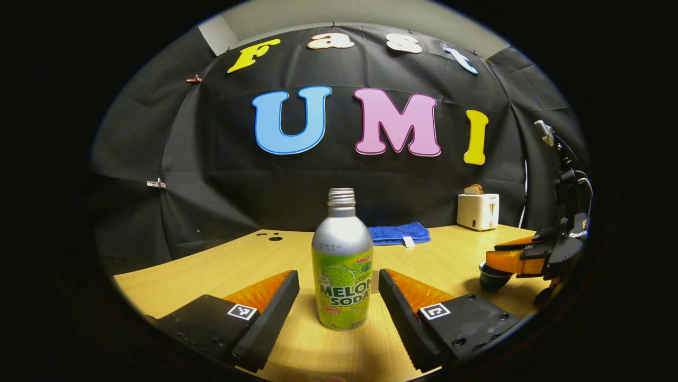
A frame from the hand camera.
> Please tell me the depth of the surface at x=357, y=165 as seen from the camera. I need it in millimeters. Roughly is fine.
583
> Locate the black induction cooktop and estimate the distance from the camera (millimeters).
No black induction cooktop visible.
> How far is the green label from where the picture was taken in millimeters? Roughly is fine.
139
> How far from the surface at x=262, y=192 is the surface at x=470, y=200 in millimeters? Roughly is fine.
830
